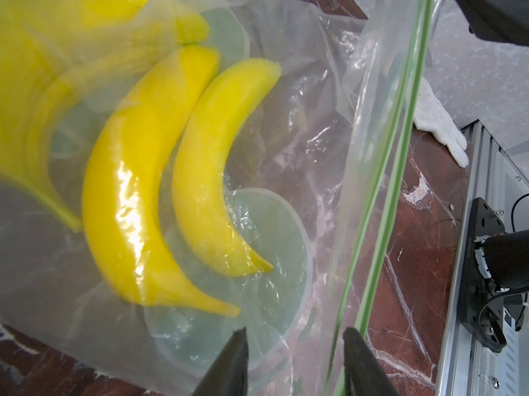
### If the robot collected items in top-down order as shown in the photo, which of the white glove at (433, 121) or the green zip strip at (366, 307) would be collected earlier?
the white glove

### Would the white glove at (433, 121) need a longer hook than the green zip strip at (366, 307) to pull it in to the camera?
yes

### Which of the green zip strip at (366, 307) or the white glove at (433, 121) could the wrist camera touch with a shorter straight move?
the green zip strip

